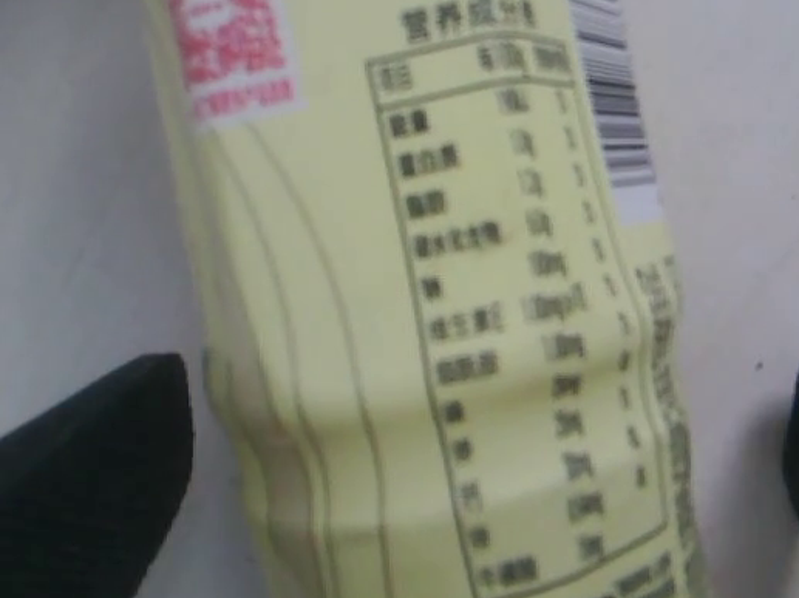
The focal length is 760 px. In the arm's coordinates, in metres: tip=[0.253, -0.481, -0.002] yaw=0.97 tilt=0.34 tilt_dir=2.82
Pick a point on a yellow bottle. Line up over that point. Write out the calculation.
Yellow bottle: at (416, 265)
Going straight down, the gripper lands at: (502, 415)
Error right in the picture ≈ -0.004 m
Error up in the picture ≈ 0.029 m
Picture right, in the arm's axes = (cos(yaw), sin(yaw)) = (cos(0.97), sin(0.97)) = (0.565, 0.825)
Picture up, in the arm's axes = (-sin(yaw), cos(yaw)) = (-0.825, 0.565)
Move = error right * picture right + error up * picture up = -0.004 * (0.565, 0.825) + 0.029 * (-0.825, 0.565) = (-0.026, 0.013) m
New position = tip + move = (0.253, -0.481) + (-0.026, 0.013) = (0.227, -0.468) m
Distance to move = sqrt((-0.026)^2 + 0.013^2) = 0.029 m
Lined up already (within 0.02 m)? 0.029 >= 0.02, so no
